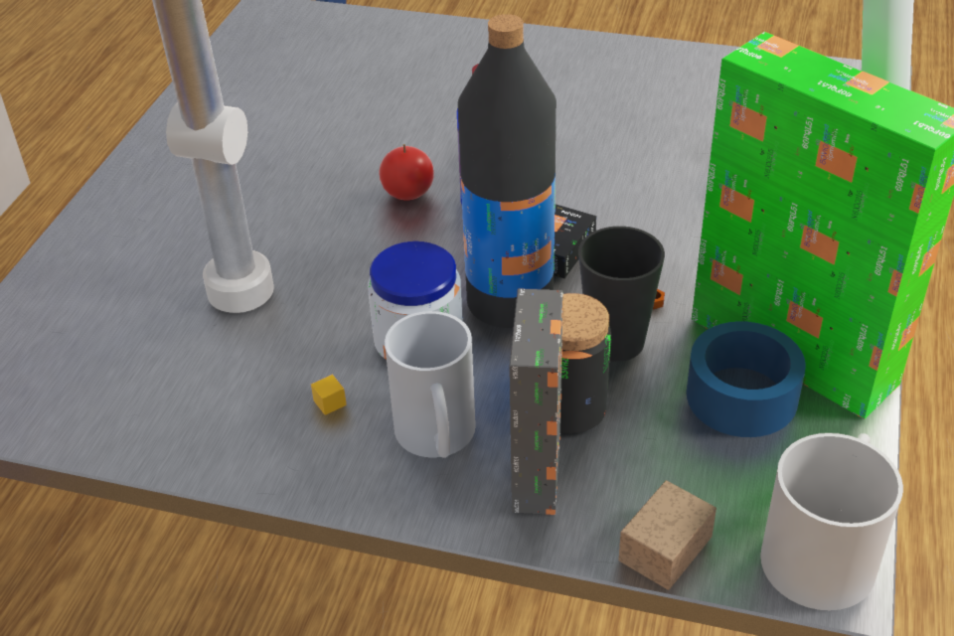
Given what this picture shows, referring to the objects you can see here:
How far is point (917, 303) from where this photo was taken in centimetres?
106.9

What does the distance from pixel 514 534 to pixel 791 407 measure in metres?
0.278

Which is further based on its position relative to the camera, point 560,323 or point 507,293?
point 507,293

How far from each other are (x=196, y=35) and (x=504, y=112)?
271 mm

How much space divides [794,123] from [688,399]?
27.7 centimetres

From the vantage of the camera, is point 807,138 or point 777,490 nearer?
point 777,490

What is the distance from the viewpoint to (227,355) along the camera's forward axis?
3.959ft

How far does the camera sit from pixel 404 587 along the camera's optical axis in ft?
6.468

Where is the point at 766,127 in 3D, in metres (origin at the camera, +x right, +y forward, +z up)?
(0.241, 1.029, 0.158)

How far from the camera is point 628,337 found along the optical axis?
1159mm

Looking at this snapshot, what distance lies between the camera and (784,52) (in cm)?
103.0

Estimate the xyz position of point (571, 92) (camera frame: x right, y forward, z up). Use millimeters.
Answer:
(118, 1540, 280)

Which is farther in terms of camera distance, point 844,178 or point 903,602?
point 903,602

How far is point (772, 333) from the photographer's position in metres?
1.137

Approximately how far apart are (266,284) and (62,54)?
228.9 cm

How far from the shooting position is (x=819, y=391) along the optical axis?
114.2 centimetres

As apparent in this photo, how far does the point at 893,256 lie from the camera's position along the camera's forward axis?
3.281 ft

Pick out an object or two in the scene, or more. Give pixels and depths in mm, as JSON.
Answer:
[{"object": "box", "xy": [536, 399], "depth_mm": 956}, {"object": "cube", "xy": [328, 395], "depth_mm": 1130}]
